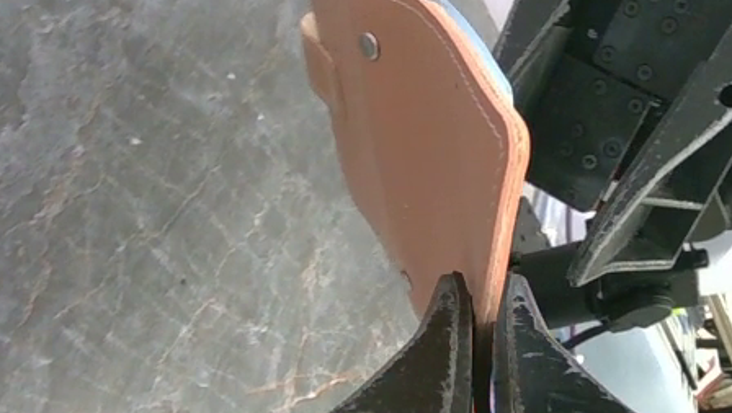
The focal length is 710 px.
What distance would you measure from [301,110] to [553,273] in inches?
9.13

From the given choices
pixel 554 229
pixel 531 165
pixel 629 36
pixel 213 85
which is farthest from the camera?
pixel 554 229

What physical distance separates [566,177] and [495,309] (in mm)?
151

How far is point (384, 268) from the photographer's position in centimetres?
41.7

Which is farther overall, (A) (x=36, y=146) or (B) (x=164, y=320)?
(B) (x=164, y=320)

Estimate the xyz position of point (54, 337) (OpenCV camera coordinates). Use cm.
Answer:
(-9.9, 4.2, 24.9)

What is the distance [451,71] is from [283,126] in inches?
9.88

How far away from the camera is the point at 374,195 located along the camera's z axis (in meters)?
0.175

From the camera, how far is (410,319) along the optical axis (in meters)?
0.424

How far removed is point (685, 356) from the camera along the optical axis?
1010mm

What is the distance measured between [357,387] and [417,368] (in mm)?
283

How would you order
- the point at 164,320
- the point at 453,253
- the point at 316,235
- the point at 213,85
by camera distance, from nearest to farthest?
the point at 453,253
the point at 164,320
the point at 213,85
the point at 316,235

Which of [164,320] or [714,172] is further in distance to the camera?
[164,320]

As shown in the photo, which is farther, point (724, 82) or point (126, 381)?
point (126, 381)

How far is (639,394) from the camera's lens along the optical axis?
75.7 centimetres

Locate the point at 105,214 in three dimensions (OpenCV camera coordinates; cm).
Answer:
(-9.3, 0.3, 27.8)

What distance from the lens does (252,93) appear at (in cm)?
36.2

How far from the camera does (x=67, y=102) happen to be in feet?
0.910

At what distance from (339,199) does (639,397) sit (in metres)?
0.526

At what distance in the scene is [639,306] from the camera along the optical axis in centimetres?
45.1

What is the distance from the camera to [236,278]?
0.321 metres

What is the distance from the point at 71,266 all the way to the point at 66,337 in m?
0.024

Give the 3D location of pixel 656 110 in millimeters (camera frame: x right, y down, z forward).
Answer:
(104, -35, 240)
